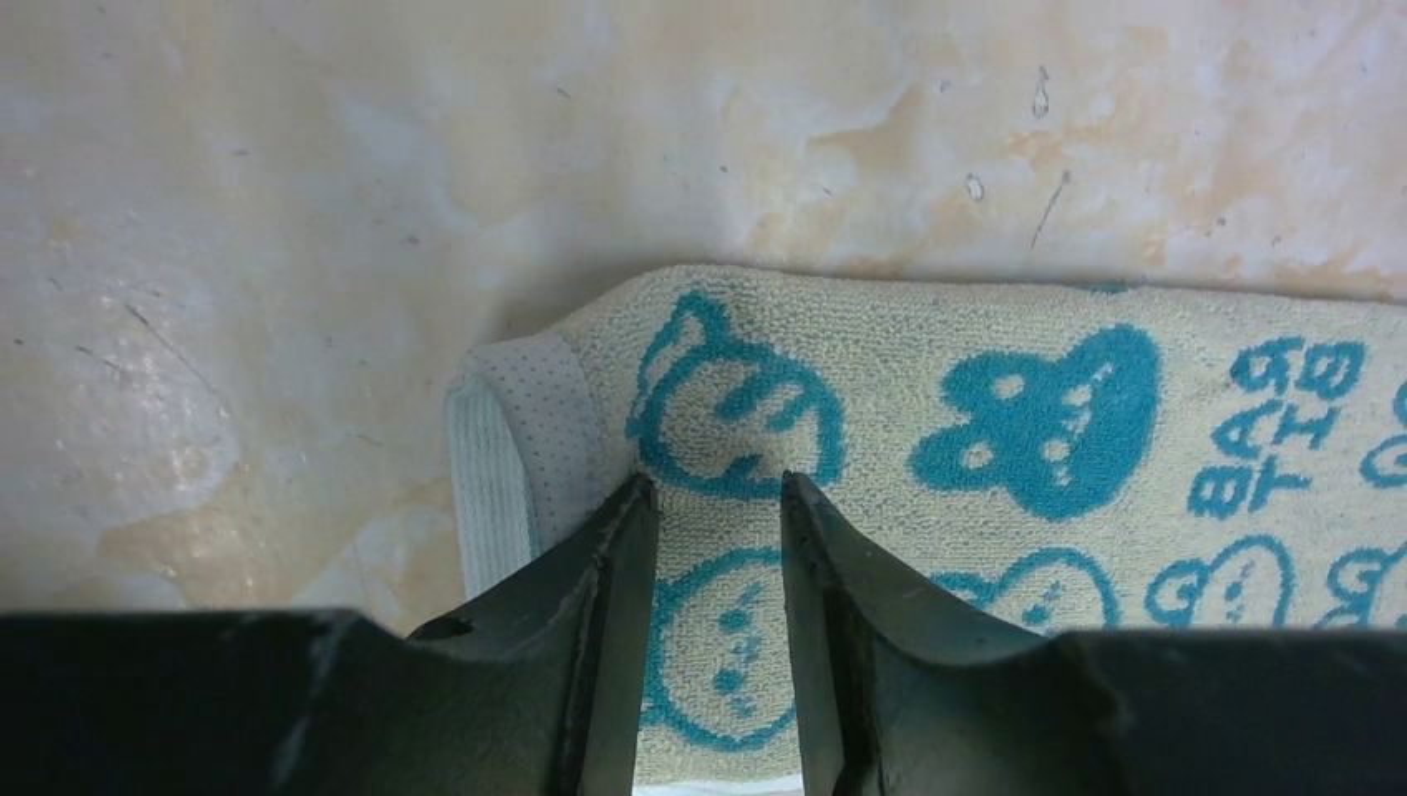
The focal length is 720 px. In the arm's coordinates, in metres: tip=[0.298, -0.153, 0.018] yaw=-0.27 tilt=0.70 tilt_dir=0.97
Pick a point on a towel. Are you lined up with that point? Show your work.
Towel: at (996, 400)
Where the gripper would land if lowered straight down: (714, 489)
Gap right in the picture ≈ 0.068 m
Gap up in the picture ≈ 0.016 m
Picture right, in the arm's axes = (cos(yaw), sin(yaw)) = (cos(-0.27), sin(-0.27)) = (0.964, -0.267)
Picture up, in the arm's axes = (-sin(yaw), cos(yaw)) = (0.267, 0.964)
Move = gap right × picture right + gap up × picture up = 0.068 × (0.964, -0.267) + 0.016 × (0.267, 0.964) = (0.070, -0.003) m
New position = tip + move = (0.298, -0.153) + (0.070, -0.003) = (0.368, -0.156) m
Length of the move = √(0.070² + (-0.003)²) = 0.070 m
Lined up (within 0.02 m)? 0.070 ≥ 0.02, so no
